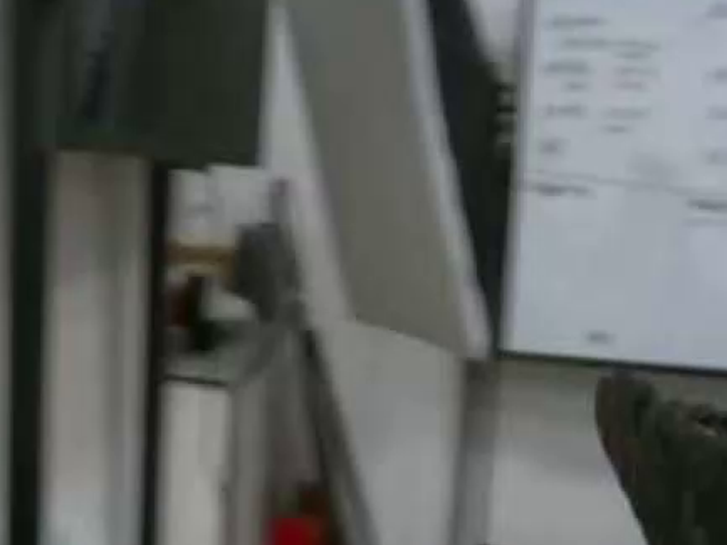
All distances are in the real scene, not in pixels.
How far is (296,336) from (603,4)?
1171 millimetres

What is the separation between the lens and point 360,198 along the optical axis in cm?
191.6

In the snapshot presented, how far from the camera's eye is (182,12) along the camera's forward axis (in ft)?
3.65

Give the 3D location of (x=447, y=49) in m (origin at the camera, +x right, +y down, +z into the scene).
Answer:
(0.153, -0.329, 1.734)

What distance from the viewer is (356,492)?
117.65 inches

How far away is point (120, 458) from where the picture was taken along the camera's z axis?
4.798 ft

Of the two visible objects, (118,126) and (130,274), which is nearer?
(118,126)

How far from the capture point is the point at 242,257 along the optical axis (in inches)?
105.67

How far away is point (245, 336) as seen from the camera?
2205 mm

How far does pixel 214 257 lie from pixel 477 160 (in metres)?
1.27

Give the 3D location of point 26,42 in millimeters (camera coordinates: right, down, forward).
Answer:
(-342, -179, 809)

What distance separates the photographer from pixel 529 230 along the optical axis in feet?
9.03

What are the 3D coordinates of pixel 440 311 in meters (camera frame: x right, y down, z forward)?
(0.150, 0.060, 1.765)

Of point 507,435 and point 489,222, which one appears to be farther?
point 507,435

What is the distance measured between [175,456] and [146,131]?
0.97 meters

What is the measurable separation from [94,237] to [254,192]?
65.77 inches

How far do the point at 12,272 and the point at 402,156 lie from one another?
985 millimetres

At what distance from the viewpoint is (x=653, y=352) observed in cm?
273.6

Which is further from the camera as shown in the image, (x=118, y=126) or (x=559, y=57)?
(x=559, y=57)

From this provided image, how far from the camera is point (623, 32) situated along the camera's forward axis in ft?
8.78

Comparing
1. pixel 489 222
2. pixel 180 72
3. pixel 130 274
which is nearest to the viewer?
pixel 180 72

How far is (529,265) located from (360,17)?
3.871ft

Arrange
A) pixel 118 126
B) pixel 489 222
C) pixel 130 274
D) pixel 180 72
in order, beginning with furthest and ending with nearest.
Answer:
1. pixel 489 222
2. pixel 130 274
3. pixel 180 72
4. pixel 118 126
